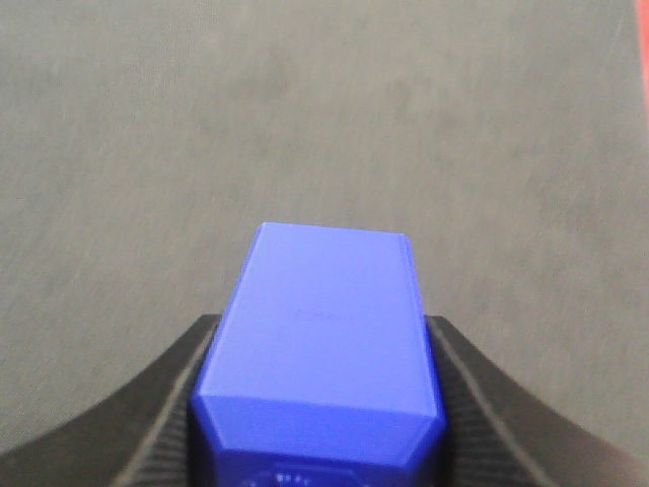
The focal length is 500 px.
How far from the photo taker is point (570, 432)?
0.255ft

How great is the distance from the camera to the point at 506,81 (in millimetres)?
410

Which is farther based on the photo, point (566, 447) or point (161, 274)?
point (161, 274)

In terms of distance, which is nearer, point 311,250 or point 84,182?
point 311,250

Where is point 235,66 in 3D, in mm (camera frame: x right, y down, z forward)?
(-73, -133, 415)

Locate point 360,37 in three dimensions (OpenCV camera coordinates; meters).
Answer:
(0.031, -0.165, 0.436)

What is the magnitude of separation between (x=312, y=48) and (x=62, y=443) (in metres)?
0.40

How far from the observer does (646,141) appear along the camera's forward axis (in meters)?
0.38

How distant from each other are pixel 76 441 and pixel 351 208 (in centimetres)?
28.1

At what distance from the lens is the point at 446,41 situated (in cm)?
43.5

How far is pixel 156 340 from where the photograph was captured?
0.30 m

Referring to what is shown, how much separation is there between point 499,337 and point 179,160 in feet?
0.81

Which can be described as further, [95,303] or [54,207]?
[54,207]

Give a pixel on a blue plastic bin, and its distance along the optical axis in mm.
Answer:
[321, 335], 105 mm

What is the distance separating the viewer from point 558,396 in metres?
0.28

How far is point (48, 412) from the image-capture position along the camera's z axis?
279mm

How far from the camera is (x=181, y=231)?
1.101 feet
